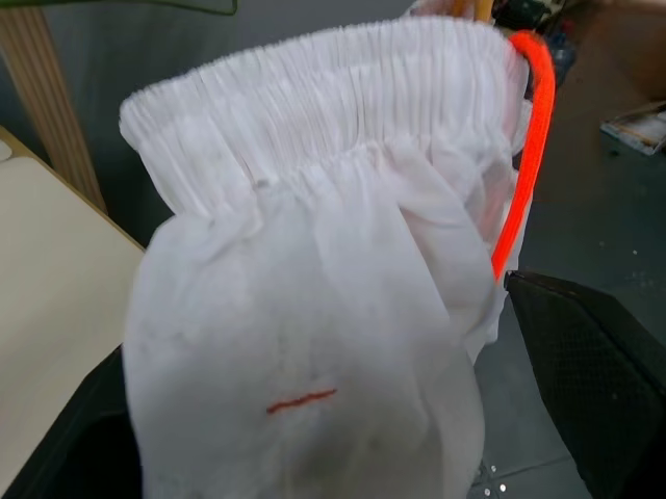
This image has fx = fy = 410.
[request] Could you estimate how far point (624, 470) is from the camera? Give it in centimetres.
[reply] 6.2 centimeters
[request] distance the white shorts near (312, 261) and point (455, 230)
Give it in centimetres. Answer 'absent' if you can't see it.
[reply] 3.3 centimeters
[request] What distance is point (362, 360) from the camera at? Give it in centimetres.
[reply] 7.1 centimeters
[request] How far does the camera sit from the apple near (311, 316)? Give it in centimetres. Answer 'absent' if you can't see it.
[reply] absent
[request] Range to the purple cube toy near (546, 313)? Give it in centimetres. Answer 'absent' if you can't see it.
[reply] absent
